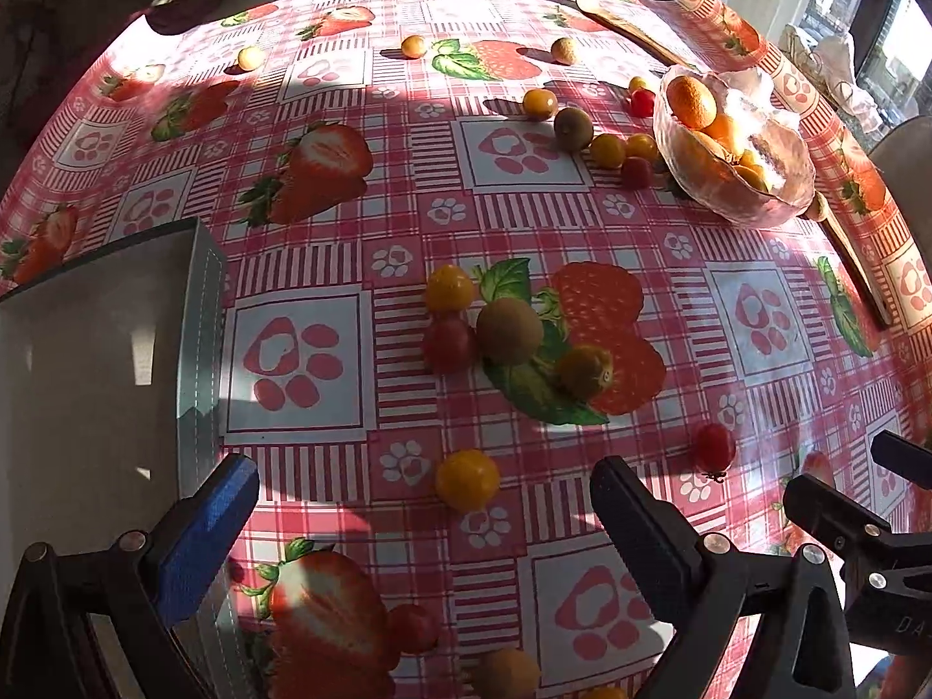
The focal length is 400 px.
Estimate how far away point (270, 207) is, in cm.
20.9
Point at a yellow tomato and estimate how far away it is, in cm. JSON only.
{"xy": [466, 476], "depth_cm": 13.4}
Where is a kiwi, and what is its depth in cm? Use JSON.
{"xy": [509, 330], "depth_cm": 15.1}
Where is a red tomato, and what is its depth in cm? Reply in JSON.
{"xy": [412, 625], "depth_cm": 11.8}
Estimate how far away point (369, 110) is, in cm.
23.8
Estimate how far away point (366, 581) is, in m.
0.14
